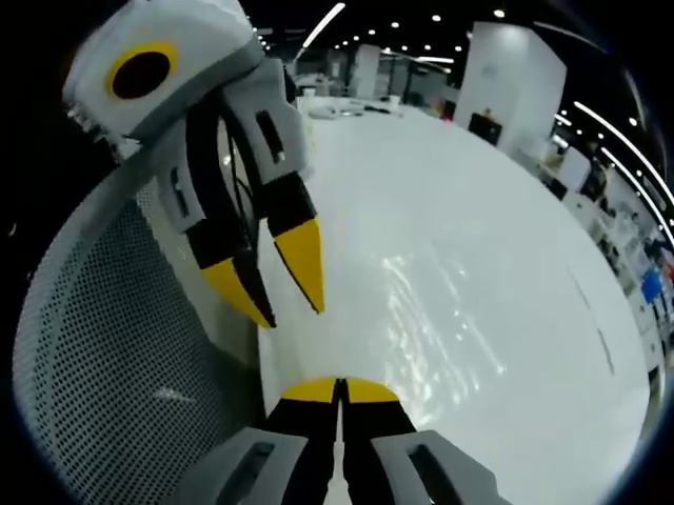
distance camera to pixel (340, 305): 21cm
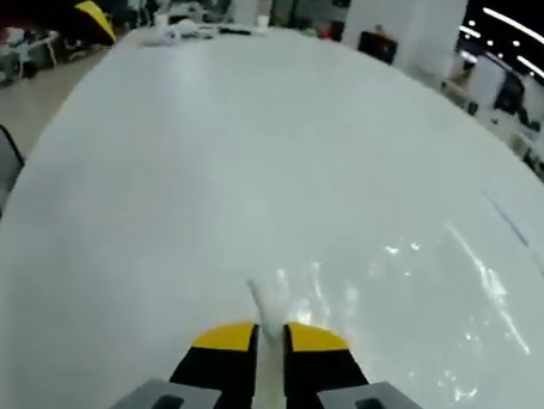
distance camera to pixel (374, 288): 15cm
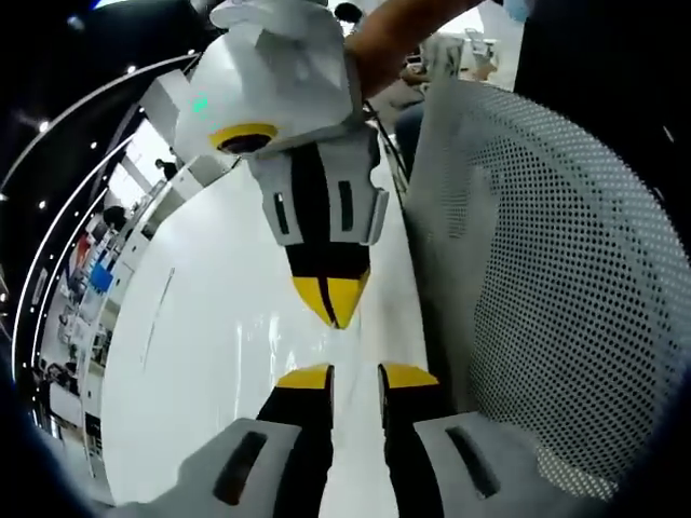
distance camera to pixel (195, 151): 7cm
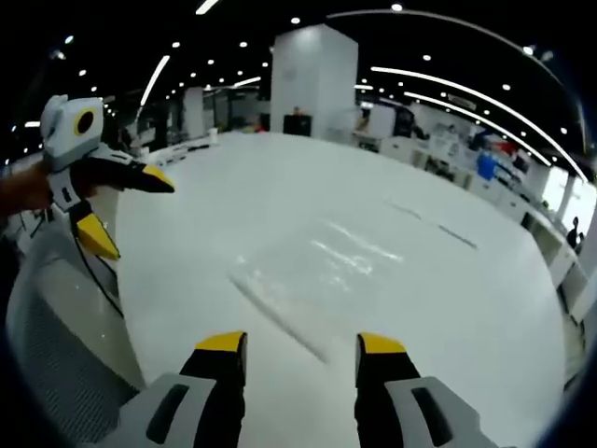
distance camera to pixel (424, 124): 388cm
